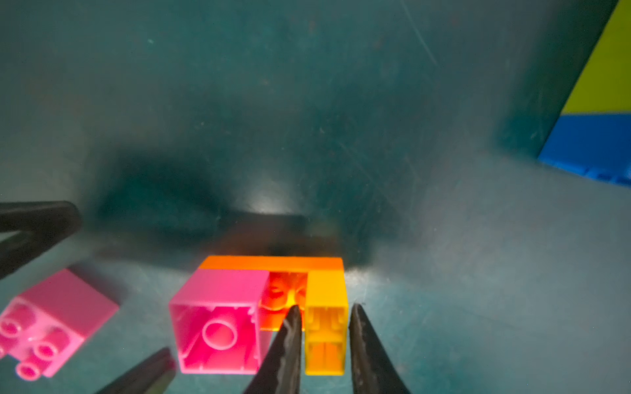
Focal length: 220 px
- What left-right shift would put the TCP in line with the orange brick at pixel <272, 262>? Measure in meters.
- Left: 0.023 meters.
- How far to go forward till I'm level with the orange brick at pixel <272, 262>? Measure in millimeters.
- 13 millimeters.
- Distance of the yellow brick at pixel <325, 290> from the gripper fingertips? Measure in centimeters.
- 1.7 centimeters.
